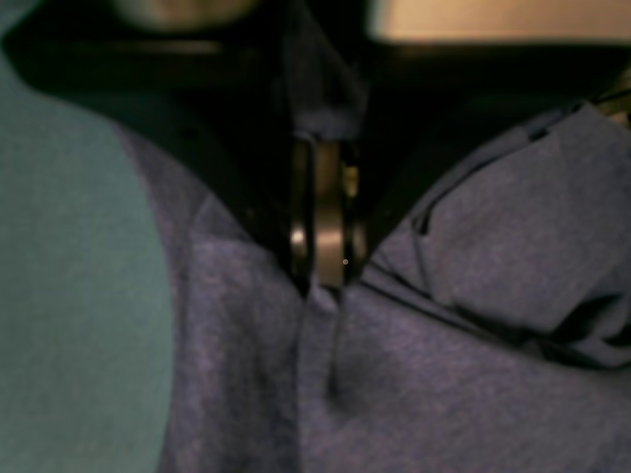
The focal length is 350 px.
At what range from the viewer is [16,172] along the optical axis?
3.36 inches

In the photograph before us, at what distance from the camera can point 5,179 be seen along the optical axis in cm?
8.4

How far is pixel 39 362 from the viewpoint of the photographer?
8.3 centimetres

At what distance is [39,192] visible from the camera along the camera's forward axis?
0.286 feet

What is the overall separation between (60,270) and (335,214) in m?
0.069

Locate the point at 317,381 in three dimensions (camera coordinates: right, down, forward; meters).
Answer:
(0.001, 0.044, 0.106)

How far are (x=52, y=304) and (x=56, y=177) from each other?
3.1 cm

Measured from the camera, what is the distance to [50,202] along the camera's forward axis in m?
0.088

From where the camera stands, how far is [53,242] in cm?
8.7

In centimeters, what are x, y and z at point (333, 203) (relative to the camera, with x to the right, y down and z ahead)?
(0.5, -0.9, 9.0)

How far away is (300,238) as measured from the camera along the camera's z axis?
0.093 meters

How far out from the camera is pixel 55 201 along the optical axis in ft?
0.291

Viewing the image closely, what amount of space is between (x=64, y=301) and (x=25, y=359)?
0.047 ft

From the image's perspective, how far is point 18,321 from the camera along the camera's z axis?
3.23 inches

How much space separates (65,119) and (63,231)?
2.9 cm

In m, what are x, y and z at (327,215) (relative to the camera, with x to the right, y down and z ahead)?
(0.003, -0.006, 0.090)
